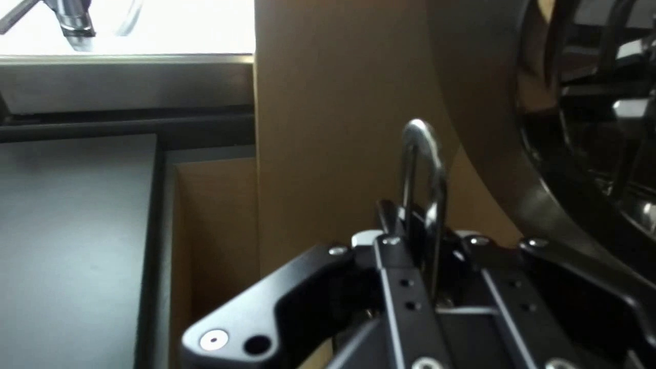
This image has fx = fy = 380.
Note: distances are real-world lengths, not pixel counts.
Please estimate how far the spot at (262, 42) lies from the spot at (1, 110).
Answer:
about 19.5 centimetres
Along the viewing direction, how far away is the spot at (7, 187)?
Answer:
about 24.4 centimetres
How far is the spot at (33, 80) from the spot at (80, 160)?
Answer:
about 6.2 centimetres
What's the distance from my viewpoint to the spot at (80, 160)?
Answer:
about 27.1 centimetres
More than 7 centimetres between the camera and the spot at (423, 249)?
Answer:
yes
